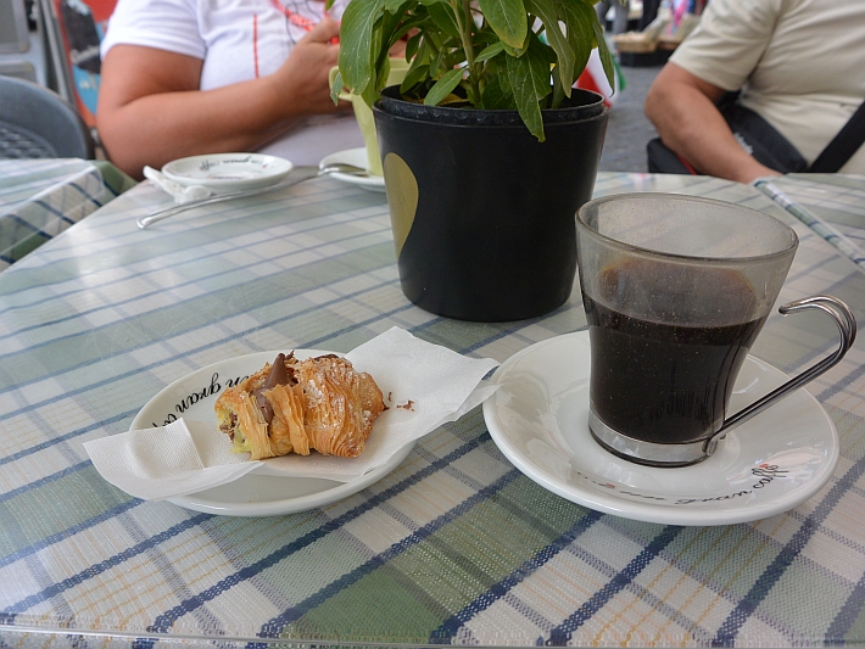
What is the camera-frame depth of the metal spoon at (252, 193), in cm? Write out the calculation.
Edges: (137, 221), (365, 168)
Physical span across the line of sight: about 19.7 cm
Apparent span = sqrt((365 - 137)^2 + (221 - 168)^2) = 234 px
Focal length: about 730 px
Depth = focal length * physical span / apparent span = 730 * 19.7 / 234 = 61.5 cm
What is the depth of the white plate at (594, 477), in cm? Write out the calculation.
Edges: (483, 408), (839, 459)
Physical span across the line of sight: about 16.4 cm
Apparent span = sqrt((839 - 483)^2 + (459 - 408)^2) = 360 px
Depth = focal length * physical span / apparent span = 730 * 16.4 / 360 = 33.3 cm
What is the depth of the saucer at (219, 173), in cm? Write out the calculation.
Edges: (165, 176), (292, 164)
Physical span across the line of sight: about 11.8 cm
Apparent span = sqrt((292 - 165)^2 + (176 - 164)^2) = 128 px
Depth = focal length * physical span / apparent span = 730 * 11.8 / 128 = 67.3 cm
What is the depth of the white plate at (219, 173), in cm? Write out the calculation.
Edges: (161, 171), (290, 171)
Physical span across the line of sight: about 12.0 cm
Apparent span = 290 - 161 = 129 px
Depth = focal length * physical span / apparent span = 730 * 12.0 / 129 = 67.9 cm
